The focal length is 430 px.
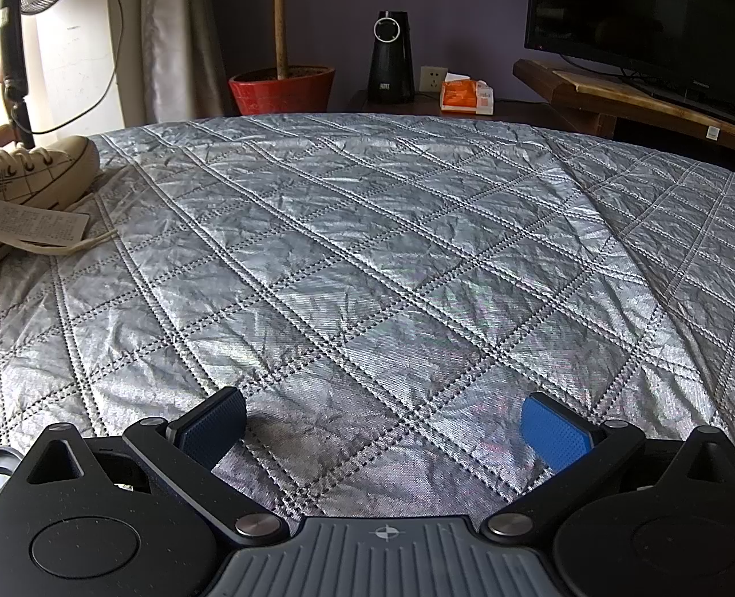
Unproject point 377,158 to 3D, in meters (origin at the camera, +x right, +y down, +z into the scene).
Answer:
(0.008, -0.122, 0.360)

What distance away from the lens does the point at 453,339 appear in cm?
18.8

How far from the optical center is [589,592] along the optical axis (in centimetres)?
4.0

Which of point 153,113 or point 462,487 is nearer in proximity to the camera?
point 462,487

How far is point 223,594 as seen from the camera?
0.145ft

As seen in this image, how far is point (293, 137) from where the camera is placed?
0.400 metres

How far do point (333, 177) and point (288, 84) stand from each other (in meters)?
0.665

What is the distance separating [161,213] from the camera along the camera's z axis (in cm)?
28.9

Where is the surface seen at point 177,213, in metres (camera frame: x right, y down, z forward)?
(-0.139, -0.062, 0.288)

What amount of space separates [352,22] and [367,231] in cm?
115.9

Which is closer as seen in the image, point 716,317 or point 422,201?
point 716,317

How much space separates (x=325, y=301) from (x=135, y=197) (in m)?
0.220

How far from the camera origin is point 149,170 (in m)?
0.356

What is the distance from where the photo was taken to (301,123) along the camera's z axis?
44.7 cm

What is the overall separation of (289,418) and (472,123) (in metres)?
0.403

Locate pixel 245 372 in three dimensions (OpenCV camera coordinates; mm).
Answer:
(-51, 31, 173)

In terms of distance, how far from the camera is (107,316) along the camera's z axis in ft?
0.656

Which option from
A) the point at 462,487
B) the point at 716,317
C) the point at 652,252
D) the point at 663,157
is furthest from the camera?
the point at 663,157

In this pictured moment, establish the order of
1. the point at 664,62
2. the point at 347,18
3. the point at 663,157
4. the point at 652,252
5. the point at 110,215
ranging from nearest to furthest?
the point at 652,252
the point at 110,215
the point at 663,157
the point at 664,62
the point at 347,18

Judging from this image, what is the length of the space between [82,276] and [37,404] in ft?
0.345

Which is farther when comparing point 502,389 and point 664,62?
point 664,62

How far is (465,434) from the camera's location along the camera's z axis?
0.149 m

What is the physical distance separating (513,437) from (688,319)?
141 millimetres
